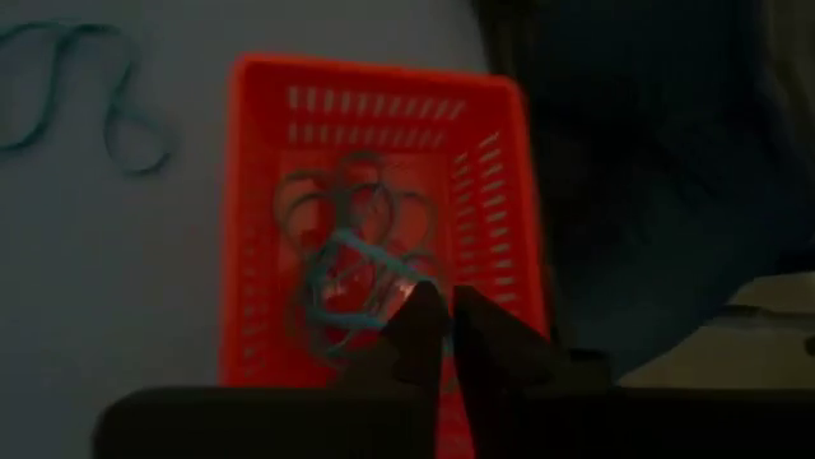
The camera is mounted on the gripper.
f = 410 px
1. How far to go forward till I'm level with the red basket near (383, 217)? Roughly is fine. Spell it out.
Ten centimetres
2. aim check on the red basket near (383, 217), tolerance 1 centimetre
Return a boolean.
False
